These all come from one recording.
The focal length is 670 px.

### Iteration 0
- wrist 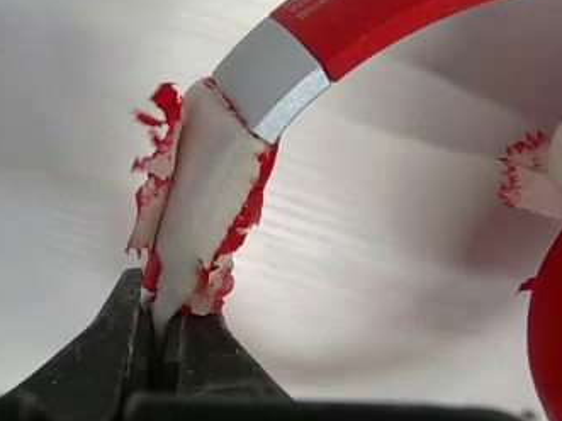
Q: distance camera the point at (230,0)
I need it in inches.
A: 7.1 inches
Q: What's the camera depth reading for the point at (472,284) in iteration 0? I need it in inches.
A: 9.6 inches
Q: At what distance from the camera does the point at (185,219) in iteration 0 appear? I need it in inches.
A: 4.3 inches

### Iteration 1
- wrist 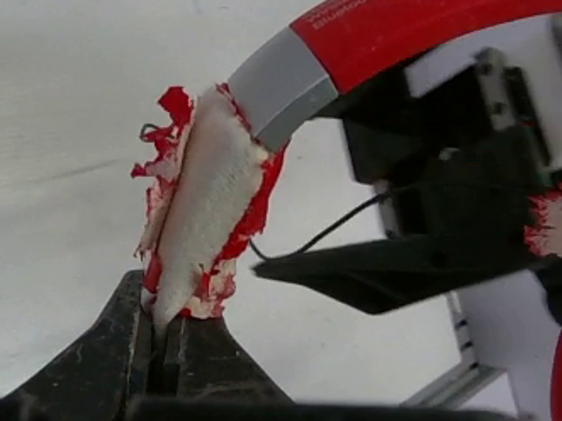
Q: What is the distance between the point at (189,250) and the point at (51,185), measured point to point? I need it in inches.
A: 17.3 inches
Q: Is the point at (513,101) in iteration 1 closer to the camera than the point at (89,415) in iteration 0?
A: No
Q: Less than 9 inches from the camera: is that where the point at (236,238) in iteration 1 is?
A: Yes

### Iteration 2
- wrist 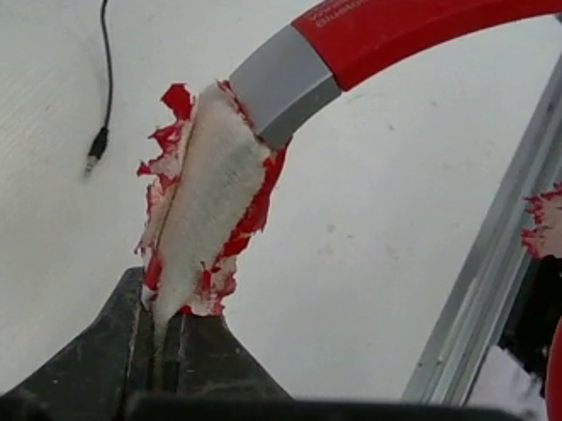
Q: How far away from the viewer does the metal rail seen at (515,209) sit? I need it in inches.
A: 21.8 inches
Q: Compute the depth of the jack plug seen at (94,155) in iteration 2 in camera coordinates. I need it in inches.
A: 15.2 inches
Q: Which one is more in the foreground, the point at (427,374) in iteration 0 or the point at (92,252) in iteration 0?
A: The point at (92,252) in iteration 0
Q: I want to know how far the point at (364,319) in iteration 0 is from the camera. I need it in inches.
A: 9.3 inches
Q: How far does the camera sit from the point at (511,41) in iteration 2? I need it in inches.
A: 23.9 inches
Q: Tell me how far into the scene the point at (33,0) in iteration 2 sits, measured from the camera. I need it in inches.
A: 15.4 inches
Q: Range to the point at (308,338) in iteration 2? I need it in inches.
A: 17.1 inches
